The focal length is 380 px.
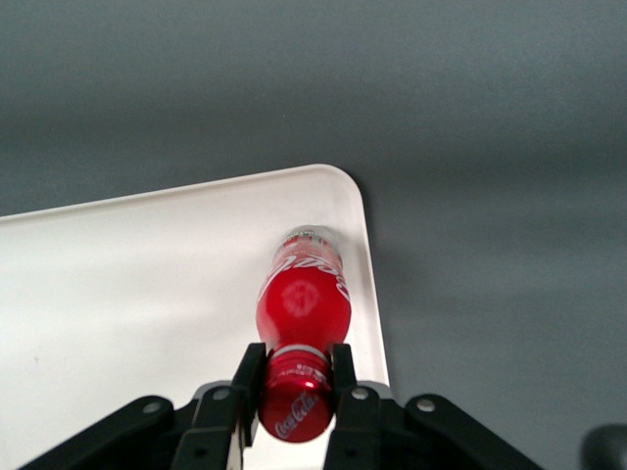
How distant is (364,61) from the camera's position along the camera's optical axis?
11.70 inches

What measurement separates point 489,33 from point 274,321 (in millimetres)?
277

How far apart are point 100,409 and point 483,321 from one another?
34.0 centimetres

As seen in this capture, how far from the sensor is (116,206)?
12.39 inches

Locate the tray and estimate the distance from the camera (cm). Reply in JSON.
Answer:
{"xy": [127, 284], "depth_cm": 32.0}

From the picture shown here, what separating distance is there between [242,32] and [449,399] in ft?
1.138

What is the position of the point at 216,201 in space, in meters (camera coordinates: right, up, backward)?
(-0.084, 0.028, -0.310)

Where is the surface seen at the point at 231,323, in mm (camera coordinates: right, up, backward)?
(-73, -74, -318)

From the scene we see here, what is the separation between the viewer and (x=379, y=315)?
1.030 ft

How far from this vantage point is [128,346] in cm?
32.4

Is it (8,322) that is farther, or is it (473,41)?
(8,322)

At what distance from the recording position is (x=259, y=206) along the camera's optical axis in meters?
0.309

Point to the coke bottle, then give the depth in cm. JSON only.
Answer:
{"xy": [301, 305], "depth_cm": 17.2}

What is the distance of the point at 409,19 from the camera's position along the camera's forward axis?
0.962 ft

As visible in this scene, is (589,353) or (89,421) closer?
(589,353)

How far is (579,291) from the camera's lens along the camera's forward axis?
12.03 inches

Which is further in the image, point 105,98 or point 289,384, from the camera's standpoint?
point 105,98

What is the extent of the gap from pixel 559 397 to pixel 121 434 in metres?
0.347

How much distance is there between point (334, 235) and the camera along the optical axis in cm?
30.7
